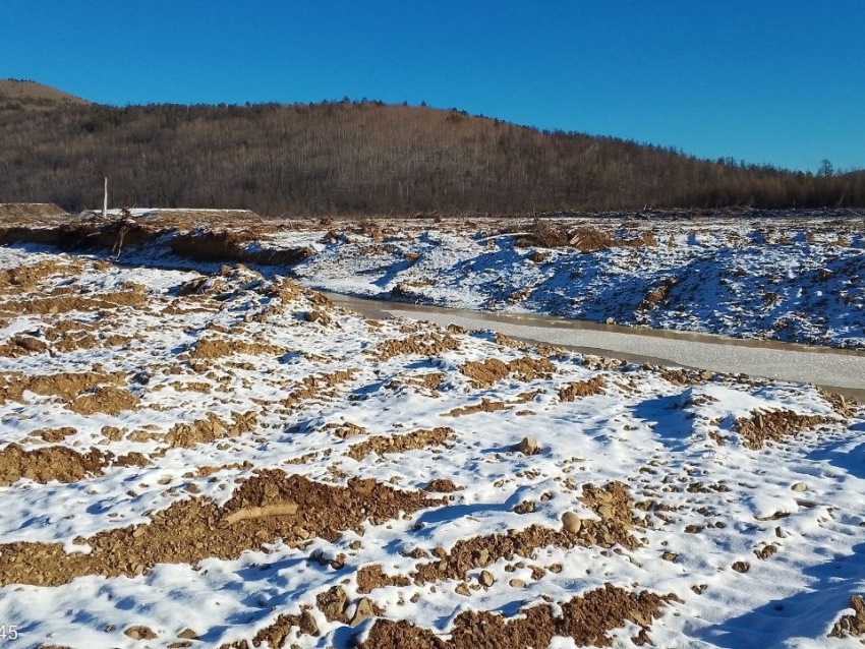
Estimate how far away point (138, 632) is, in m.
3.545
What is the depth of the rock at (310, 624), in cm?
369.7
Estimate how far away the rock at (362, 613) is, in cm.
384.6
